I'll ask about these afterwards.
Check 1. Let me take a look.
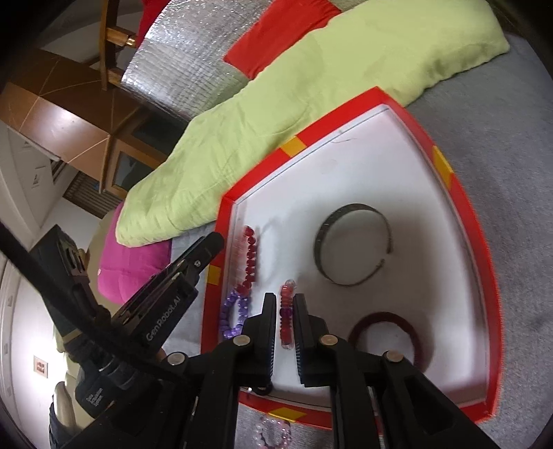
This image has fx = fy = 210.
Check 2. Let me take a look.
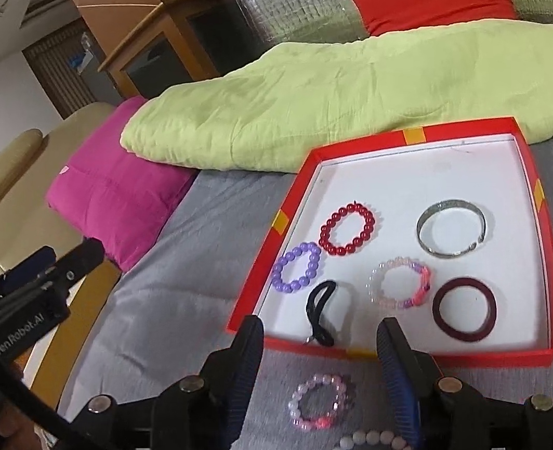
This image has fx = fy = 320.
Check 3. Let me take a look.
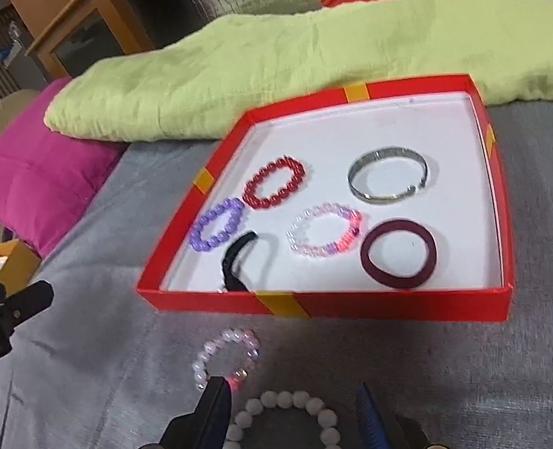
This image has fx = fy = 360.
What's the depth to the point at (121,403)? 8.6 inches
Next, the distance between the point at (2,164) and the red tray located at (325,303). 27.6 inches
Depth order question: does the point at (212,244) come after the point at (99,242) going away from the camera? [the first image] No
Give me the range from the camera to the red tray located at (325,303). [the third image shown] 7.5 inches
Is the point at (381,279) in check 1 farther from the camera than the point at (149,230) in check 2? No
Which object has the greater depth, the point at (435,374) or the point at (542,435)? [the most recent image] The point at (435,374)
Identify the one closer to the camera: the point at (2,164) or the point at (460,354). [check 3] The point at (460,354)
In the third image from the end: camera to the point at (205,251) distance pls 6.4 inches
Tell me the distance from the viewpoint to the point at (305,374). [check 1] 2.6 inches
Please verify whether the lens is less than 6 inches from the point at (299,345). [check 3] No
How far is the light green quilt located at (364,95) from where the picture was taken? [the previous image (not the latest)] 14.7 inches
